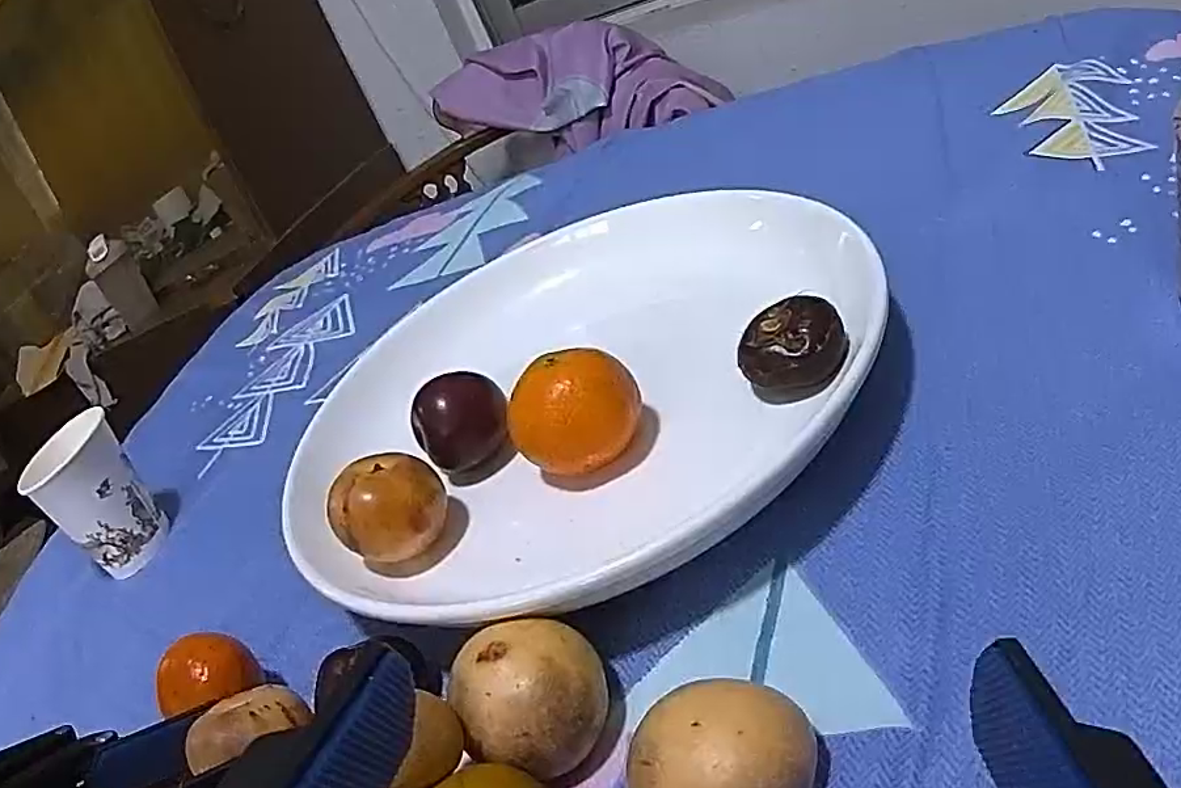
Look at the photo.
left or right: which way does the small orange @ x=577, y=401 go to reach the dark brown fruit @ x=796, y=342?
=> right
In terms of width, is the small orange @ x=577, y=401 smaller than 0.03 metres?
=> Nope.
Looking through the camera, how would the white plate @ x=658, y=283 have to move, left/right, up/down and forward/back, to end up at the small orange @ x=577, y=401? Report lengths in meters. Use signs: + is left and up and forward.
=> [+0.022, -0.061, -0.111]
